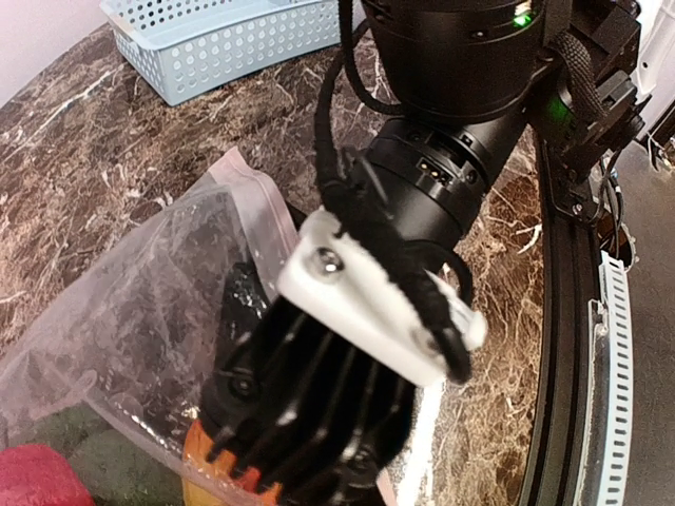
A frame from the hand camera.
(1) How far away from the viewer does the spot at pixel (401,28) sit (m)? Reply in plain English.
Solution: In this image, the depth of the spot at pixel (401,28) is roughly 0.083 meters.
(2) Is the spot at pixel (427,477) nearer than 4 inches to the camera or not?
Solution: no
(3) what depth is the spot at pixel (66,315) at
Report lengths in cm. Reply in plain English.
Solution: From where the picture was taken, the spot at pixel (66,315) is about 22.7 centimeters away.
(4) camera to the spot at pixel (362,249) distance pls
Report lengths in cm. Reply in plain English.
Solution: From the lens, the spot at pixel (362,249) is about 7.1 centimeters away.
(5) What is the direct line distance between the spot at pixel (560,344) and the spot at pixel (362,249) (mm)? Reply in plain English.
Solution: The 3D distance between the spot at pixel (560,344) and the spot at pixel (362,249) comes to 287 millimeters.
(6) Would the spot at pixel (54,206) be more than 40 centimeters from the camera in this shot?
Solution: no
